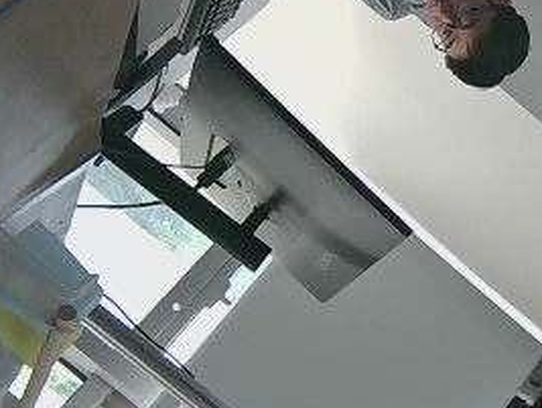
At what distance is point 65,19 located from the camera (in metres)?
0.800

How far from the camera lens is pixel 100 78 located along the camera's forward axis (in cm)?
97.7

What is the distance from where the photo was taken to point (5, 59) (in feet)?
2.502

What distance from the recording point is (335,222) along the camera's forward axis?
1.138m

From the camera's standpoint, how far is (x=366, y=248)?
1.147m

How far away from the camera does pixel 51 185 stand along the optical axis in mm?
1106

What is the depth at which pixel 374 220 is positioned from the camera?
3.469 feet

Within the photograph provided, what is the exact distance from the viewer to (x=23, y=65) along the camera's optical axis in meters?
0.799

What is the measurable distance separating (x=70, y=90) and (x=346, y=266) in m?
0.477

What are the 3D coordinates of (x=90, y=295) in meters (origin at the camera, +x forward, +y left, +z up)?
(0.809, 0.147, -0.076)

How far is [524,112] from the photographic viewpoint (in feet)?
7.675

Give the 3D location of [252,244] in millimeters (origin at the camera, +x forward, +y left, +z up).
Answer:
(1268, 23, -54)

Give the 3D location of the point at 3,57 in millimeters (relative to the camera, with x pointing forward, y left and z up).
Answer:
(756, 202, 112)
